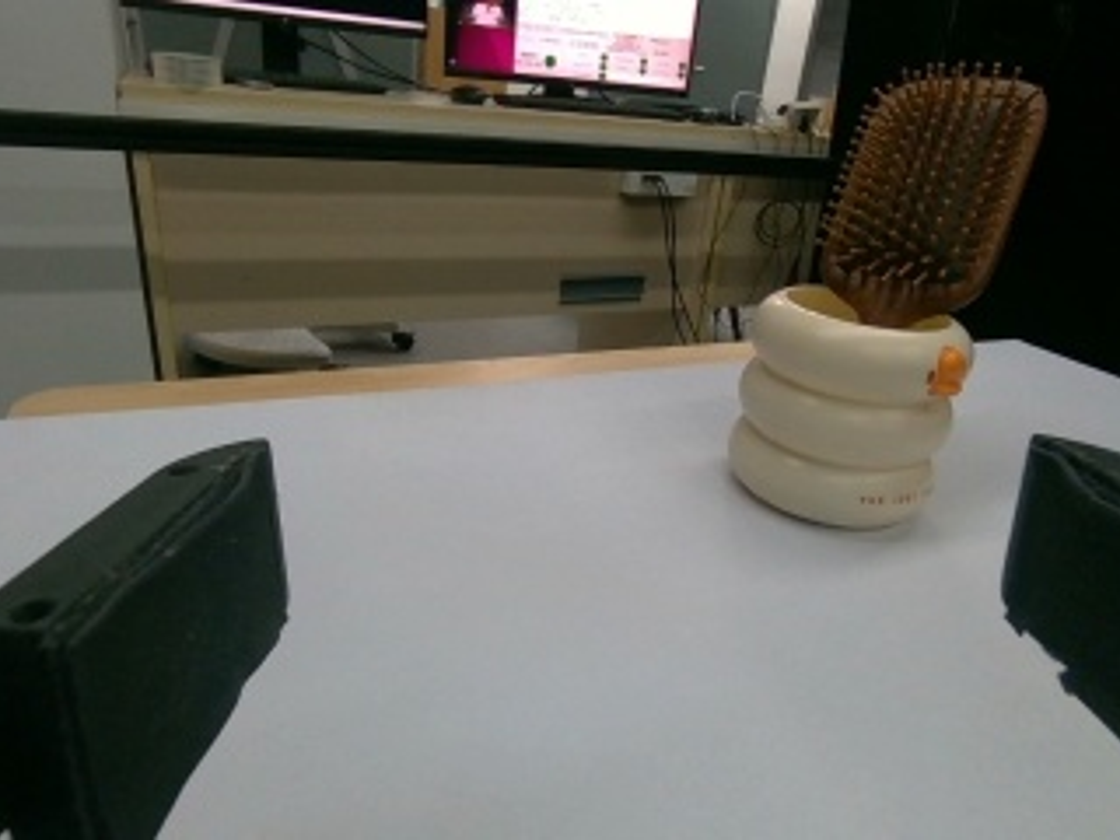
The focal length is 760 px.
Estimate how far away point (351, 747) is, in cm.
22.4
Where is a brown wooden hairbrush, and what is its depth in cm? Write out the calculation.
Pixel: (950, 131)
Edge pixels: (847, 163), (1008, 222)
Span in pixels = sqrt((1008 - 847)**2 + (222 - 163)**2) = 171 px
Physical span ~ 8.0 cm
Distance from the camera = focal length * physical span / span in pixels = 760 * 8.0 / 171 = 35.6 cm
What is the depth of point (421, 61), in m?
1.75
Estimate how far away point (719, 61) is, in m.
2.99
